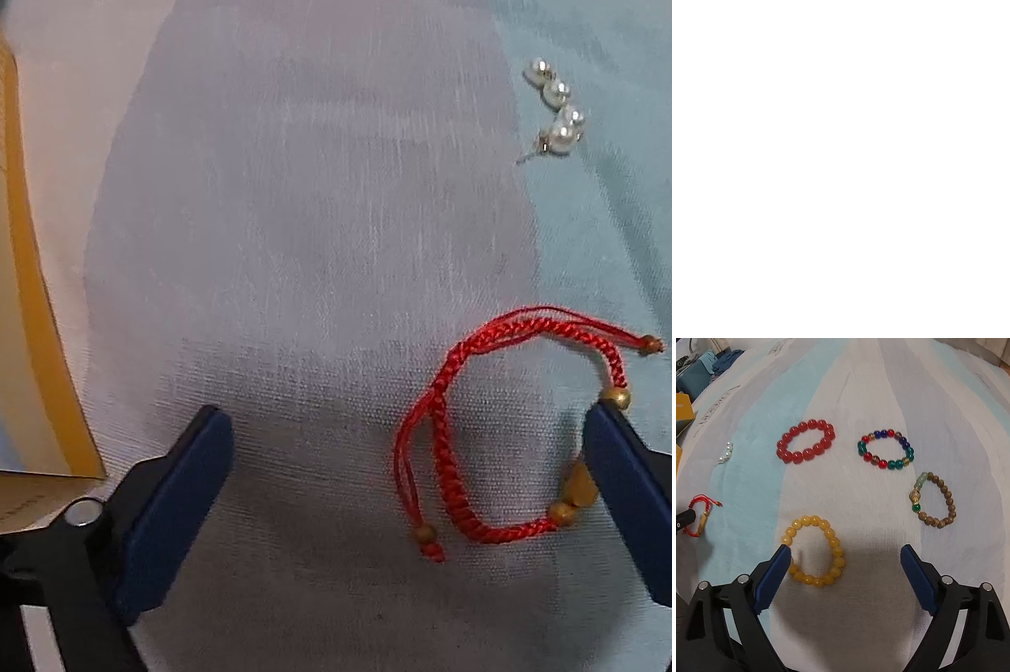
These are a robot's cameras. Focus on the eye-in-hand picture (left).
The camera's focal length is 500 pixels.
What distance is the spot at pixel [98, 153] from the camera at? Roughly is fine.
Roughly 17 centimeters from the viewpoint.
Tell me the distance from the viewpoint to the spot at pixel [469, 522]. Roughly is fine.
Maybe 12 centimeters.
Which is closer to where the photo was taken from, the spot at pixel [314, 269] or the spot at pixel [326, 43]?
I'd say the spot at pixel [314, 269].
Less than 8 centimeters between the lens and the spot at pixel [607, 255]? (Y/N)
N
